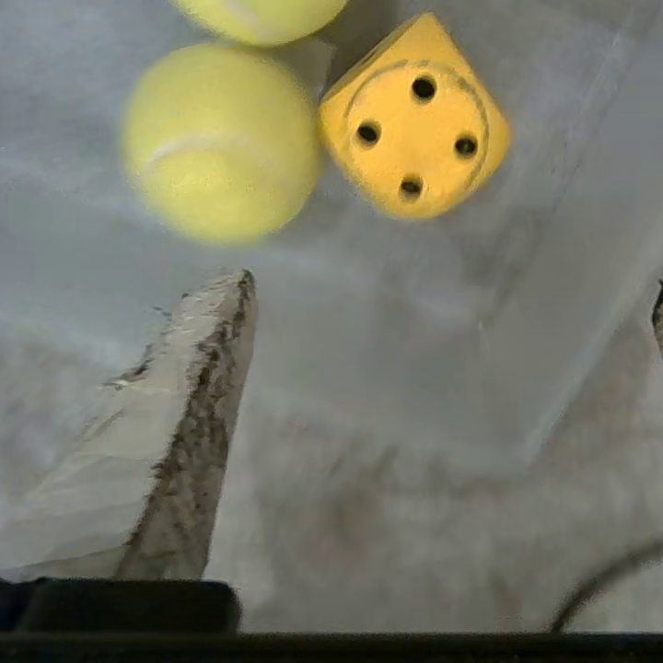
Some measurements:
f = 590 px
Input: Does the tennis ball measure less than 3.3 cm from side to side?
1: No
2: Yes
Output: 1: No
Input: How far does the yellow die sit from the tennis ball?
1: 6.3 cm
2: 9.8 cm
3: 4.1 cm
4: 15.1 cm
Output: 1: 6.3 cm
